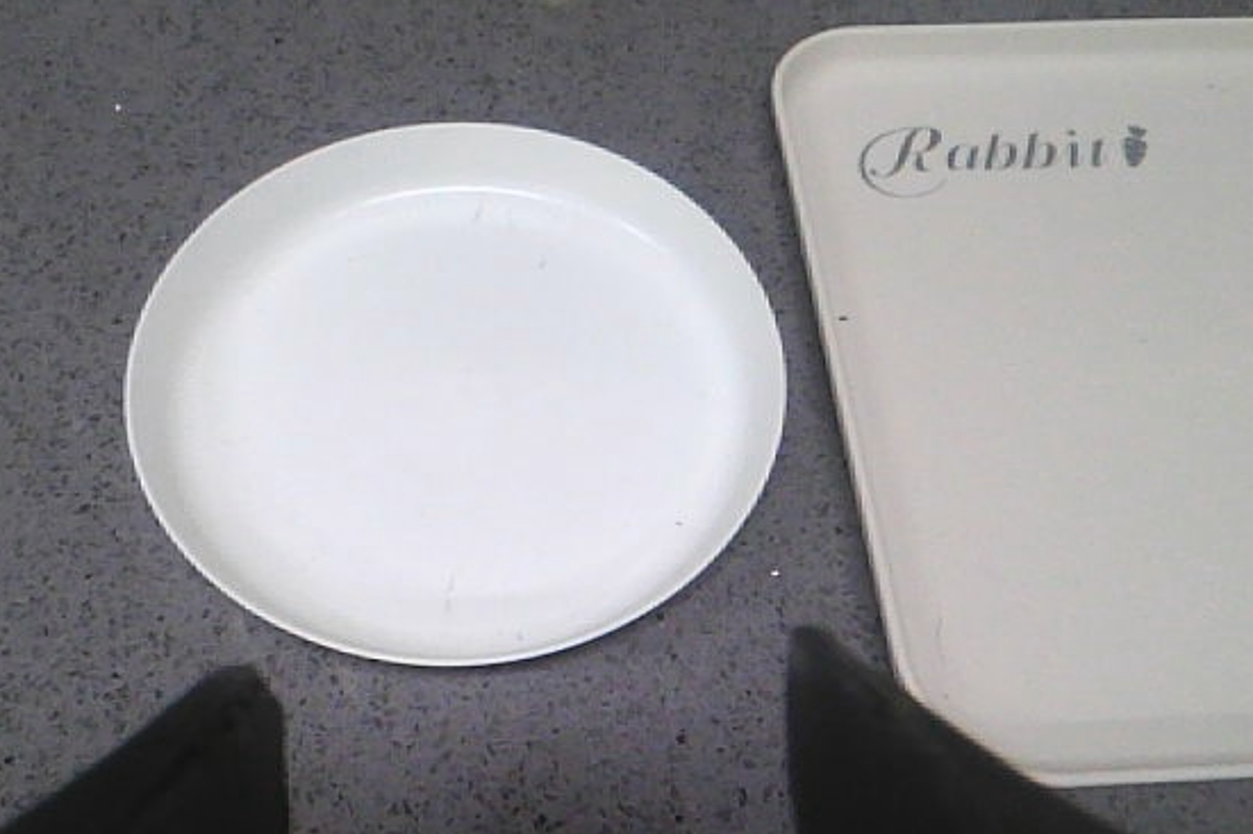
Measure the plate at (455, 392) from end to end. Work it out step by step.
Actual size: about 18.3 cm
Endpoints: (126, 395), (783, 395)
Size in pixels = 783 - 126 = 657 px
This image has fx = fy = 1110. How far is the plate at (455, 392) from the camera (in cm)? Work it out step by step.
Depth = focal length * actual size / size in pixels = 1110 * 18.3 / 657 = 30.9 cm
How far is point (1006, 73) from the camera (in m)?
0.398
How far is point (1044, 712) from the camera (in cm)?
28.4
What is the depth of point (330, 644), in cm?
27.5
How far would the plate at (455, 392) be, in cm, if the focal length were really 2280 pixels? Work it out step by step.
Depth = focal length * actual size / size in pixels = 2280 * 18.3 / 657 = 63.5 cm
